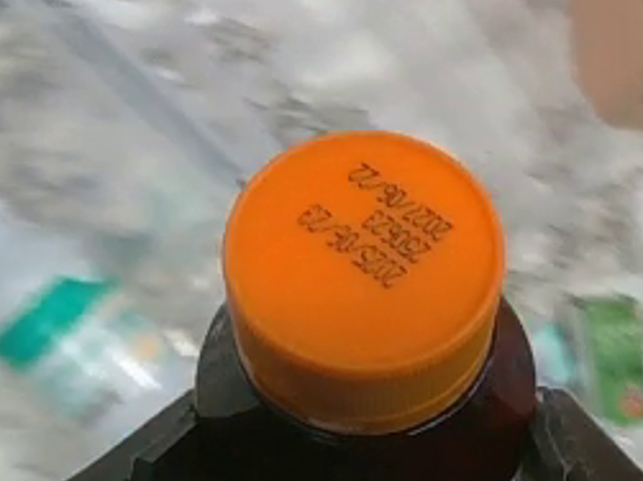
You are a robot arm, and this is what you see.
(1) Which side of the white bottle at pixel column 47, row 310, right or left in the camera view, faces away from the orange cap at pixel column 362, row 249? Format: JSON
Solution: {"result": "left"}
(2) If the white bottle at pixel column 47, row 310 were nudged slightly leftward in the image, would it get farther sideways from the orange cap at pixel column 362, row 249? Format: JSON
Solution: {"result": "yes"}
